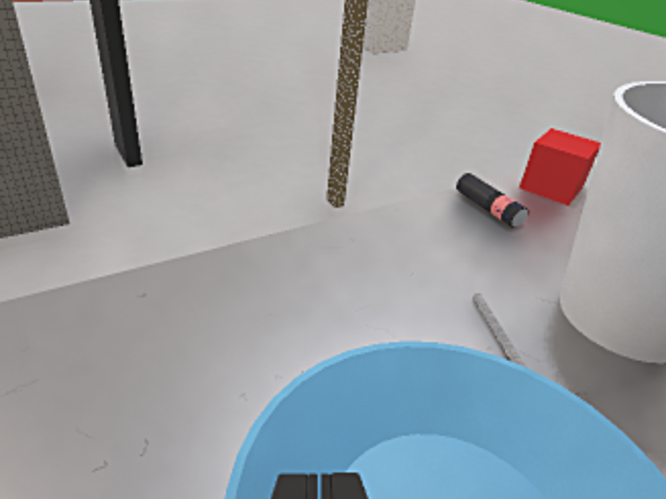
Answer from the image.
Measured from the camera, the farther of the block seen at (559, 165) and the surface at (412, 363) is the block seen at (559, 165).
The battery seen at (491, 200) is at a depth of 0.331 m.
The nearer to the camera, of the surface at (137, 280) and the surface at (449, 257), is the surface at (137, 280).
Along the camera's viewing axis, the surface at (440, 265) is 0.288 m out.
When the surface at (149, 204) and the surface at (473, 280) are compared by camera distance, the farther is the surface at (149, 204).
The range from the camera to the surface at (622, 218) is 0.214 m.
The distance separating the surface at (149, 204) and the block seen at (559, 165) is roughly 1.445 m.
